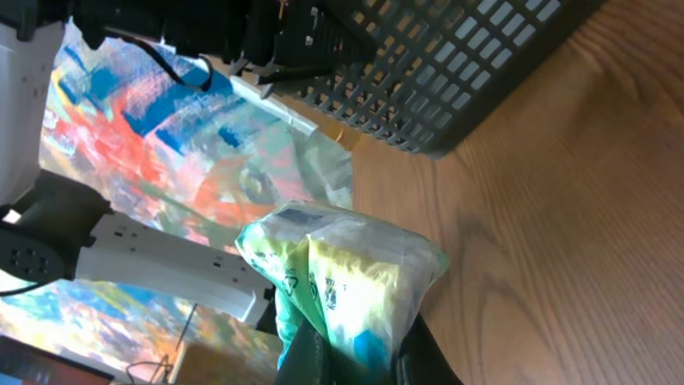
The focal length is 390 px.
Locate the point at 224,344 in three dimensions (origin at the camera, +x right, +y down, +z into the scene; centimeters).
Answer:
(-45.7, 59.3, 151.4)

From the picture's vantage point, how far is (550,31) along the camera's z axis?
0.467m

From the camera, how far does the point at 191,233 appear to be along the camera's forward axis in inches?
47.07

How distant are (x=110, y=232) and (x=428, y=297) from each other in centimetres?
36.1

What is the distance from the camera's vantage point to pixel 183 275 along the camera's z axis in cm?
41.4

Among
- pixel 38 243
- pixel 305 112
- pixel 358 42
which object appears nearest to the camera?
pixel 358 42

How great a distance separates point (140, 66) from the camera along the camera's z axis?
2.892 feet

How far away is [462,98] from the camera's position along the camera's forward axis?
0.519 m

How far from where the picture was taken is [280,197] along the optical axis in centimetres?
110.2

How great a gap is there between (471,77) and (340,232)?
471mm

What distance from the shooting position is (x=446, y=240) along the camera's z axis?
49.4cm

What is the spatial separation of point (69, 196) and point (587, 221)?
1.650 ft

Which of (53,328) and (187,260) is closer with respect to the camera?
(187,260)

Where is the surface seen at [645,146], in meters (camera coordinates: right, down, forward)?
(0.262, -0.040, 0.326)

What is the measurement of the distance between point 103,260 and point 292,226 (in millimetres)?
371

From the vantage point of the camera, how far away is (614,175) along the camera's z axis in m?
0.339

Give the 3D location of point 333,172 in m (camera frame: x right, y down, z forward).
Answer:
(-0.023, -0.053, 1.049)

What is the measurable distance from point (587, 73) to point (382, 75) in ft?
0.772

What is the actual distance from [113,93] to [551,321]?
0.998 meters

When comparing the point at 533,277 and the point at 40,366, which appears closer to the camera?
the point at 533,277

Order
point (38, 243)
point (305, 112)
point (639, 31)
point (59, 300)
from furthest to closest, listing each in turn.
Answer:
point (59, 300) > point (305, 112) > point (639, 31) > point (38, 243)

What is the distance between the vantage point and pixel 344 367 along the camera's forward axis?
0.252 ft

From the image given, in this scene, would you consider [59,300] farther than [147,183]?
Yes
